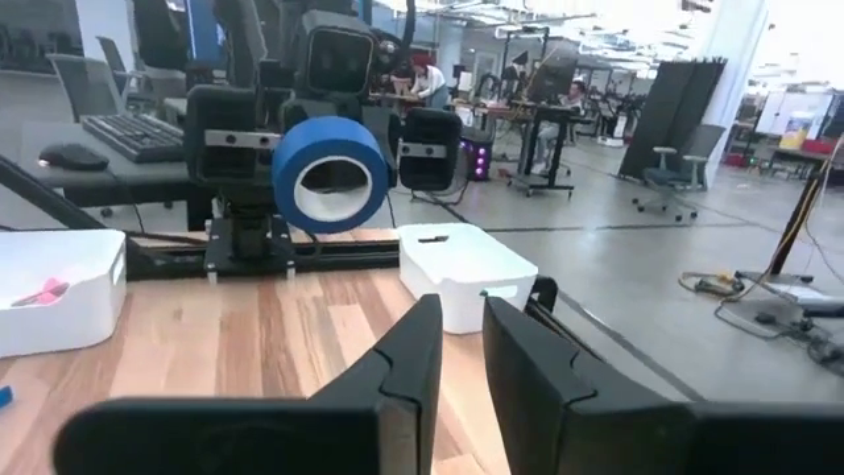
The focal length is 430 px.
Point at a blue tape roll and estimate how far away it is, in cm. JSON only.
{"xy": [326, 139], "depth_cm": 21.1}
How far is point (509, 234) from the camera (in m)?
3.57
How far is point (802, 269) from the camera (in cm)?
317.3
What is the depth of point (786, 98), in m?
4.96
